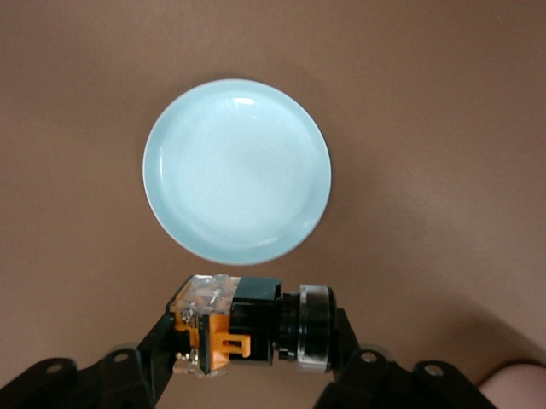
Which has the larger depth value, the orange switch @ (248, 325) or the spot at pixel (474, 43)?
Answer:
The spot at pixel (474, 43) sits farther back.
